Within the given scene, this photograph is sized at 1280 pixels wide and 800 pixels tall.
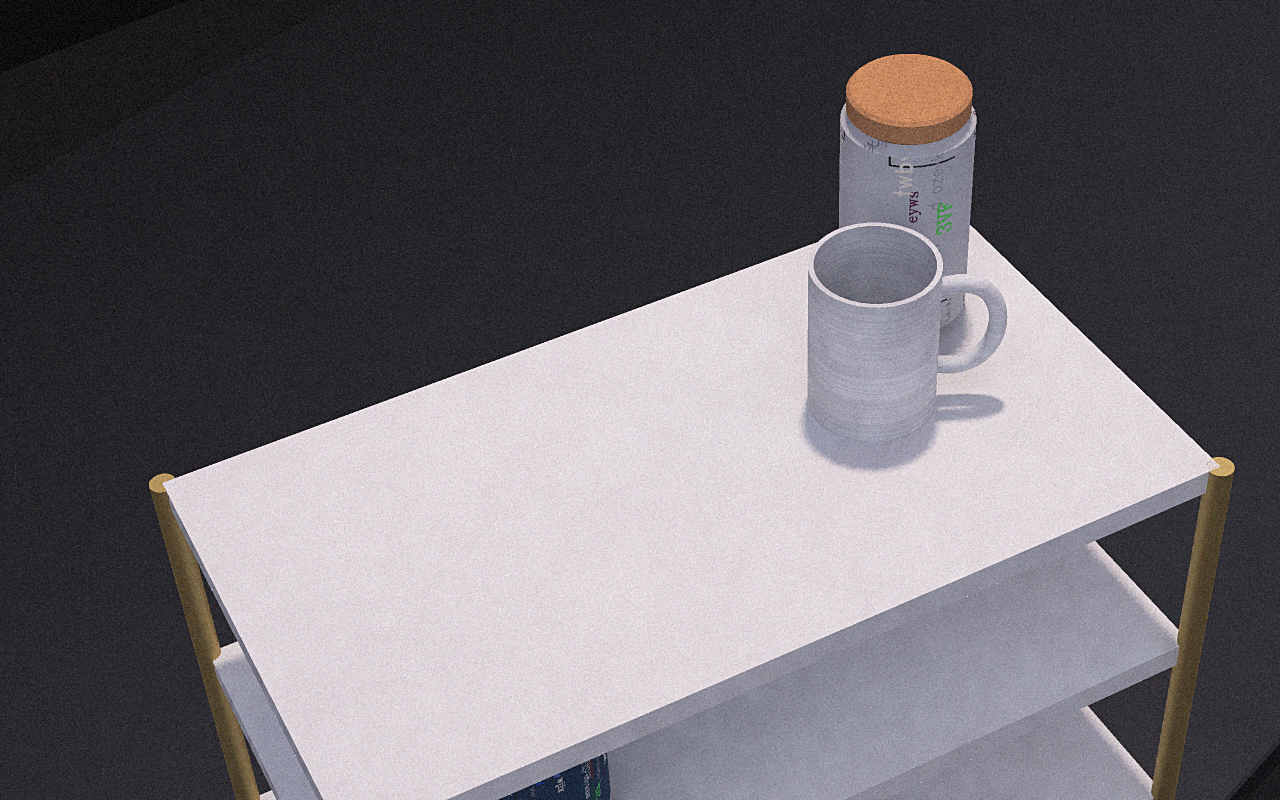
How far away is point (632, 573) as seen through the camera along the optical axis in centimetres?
115.5

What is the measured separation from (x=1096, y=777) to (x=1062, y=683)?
15.1 centimetres

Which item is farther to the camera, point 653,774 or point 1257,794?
point 1257,794

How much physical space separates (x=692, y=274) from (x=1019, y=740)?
534 millimetres

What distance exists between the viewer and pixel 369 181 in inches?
75.29

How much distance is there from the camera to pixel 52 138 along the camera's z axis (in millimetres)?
3454

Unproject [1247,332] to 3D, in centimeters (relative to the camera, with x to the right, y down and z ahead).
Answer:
(46.5, -5.2, 171.5)

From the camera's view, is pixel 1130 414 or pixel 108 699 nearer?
pixel 1130 414

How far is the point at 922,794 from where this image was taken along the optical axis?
54.70 inches

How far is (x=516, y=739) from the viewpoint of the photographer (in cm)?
107.9

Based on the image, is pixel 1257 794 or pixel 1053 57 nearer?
pixel 1053 57

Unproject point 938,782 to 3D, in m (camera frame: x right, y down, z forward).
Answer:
(0.186, 0.238, 1.396)

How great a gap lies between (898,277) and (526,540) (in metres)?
0.25

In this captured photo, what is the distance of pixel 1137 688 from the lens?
1463mm

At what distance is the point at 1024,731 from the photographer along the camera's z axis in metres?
1.26

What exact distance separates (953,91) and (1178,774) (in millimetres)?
455

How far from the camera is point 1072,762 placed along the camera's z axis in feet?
4.60
